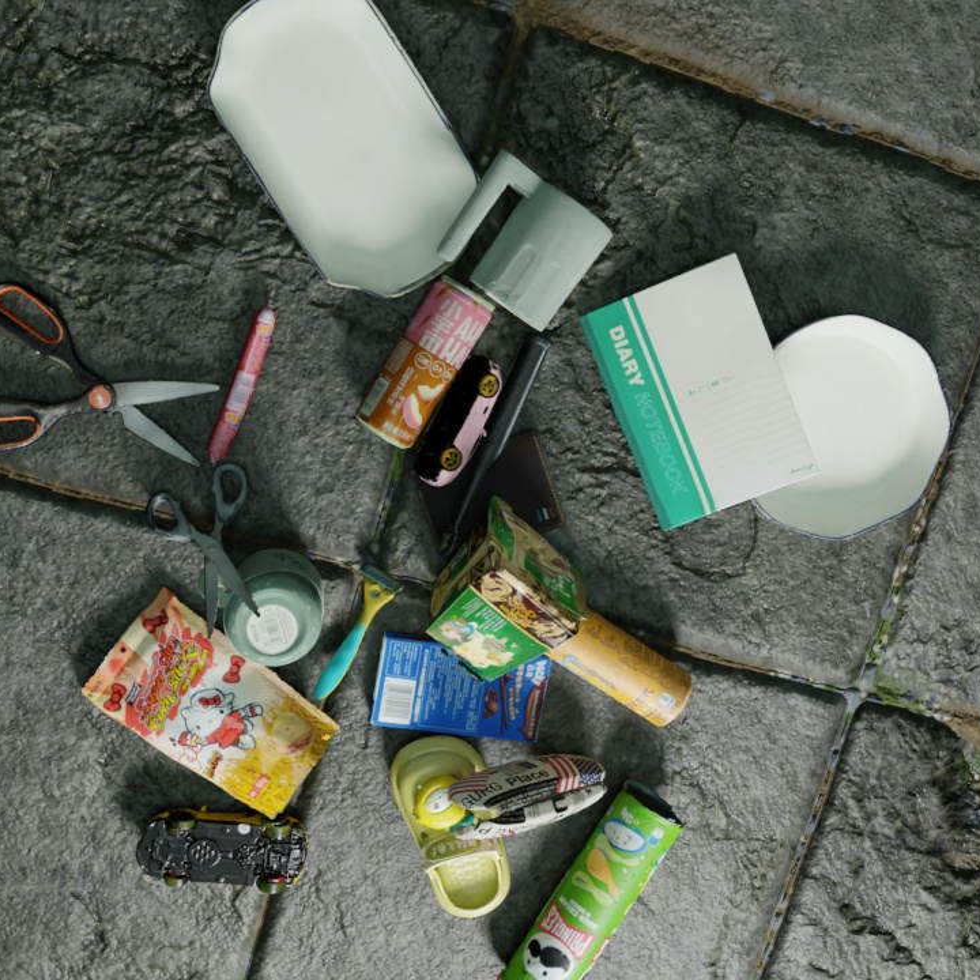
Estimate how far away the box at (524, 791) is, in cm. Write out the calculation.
Endpoints: (448, 828), (603, 782)
True size ≈ 14.7 cm
Size in pixels = √((603 − 448)² + (828 − 782)²) = 162 px
Focal length ≈ 1250 px
Distance = focal length × true size / size in pixels = 1250 × 14.7 / 162 = 113.4 cm
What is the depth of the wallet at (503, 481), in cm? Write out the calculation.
Endpoints: (423, 517), (550, 475)
True size ≈ 12.1 cm
Size in pixels = √((550 − 423)² + (517 − 475)²) = 134 px
Distance = focal length × true size / size in pixels = 1250 × 12.1 / 134 = 112.9 cm
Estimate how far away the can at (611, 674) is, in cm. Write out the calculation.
Endpoints: (571, 636), (683, 710)
True size ≈ 12.4 cm
Size in pixels = √((683 − 571)² + (710 − 636)²) = 134 px
Distance = focal length × true size / size in pixels = 1250 × 12.4 / 134 = 115.7 cm
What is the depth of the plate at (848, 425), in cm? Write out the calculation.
Endpoints: (851, 315), (851, 537)
True size ≈ 20.4 cm
Size in pixels = 537 − 315 = 222 px
Distance = focal length × true size / size in pixels = 1250 × 20.4 / 222 = 114.9 cm
